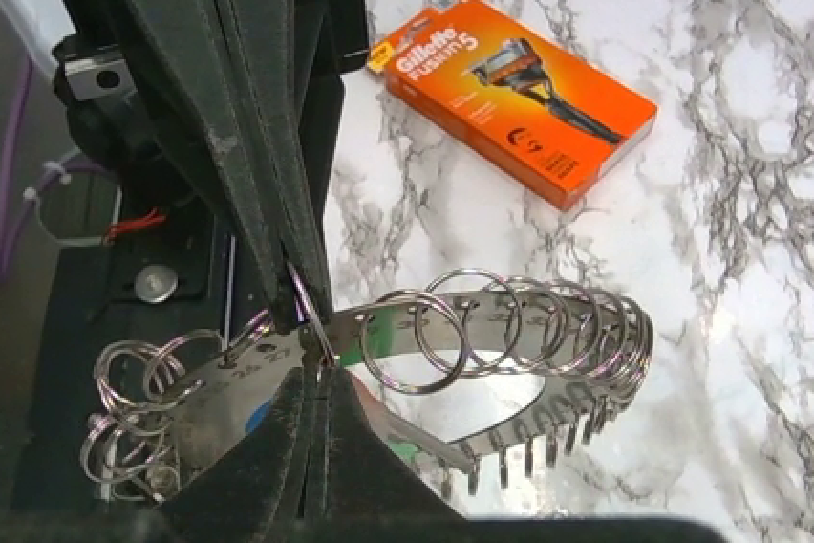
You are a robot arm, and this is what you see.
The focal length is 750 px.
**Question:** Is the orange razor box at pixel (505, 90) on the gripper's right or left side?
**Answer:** Right

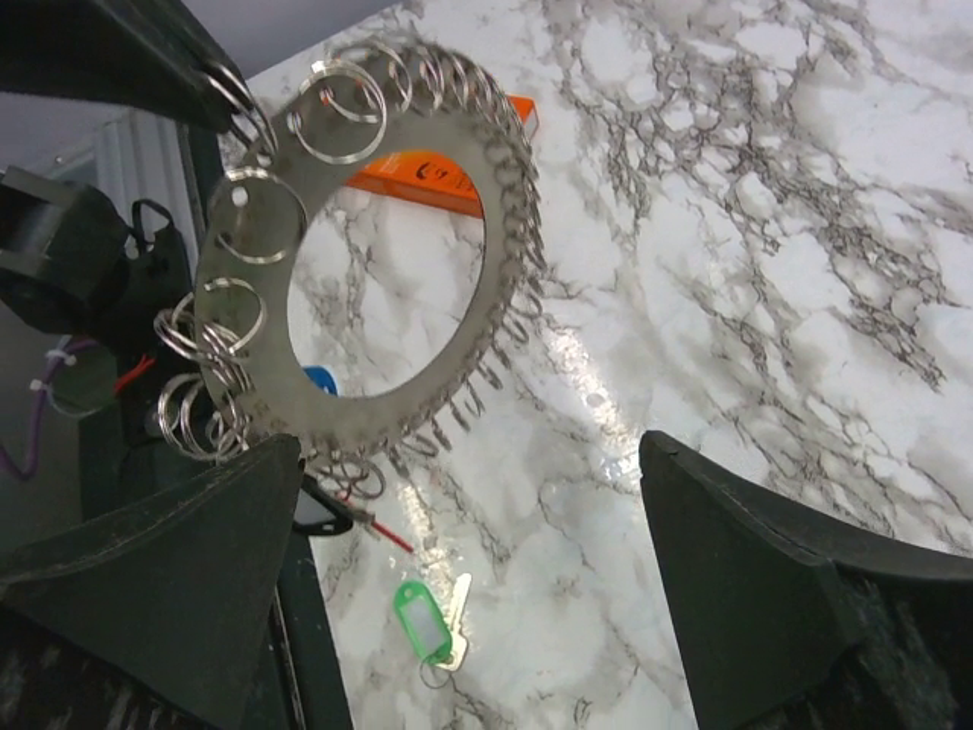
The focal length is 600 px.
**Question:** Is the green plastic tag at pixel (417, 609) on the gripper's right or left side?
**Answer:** Left

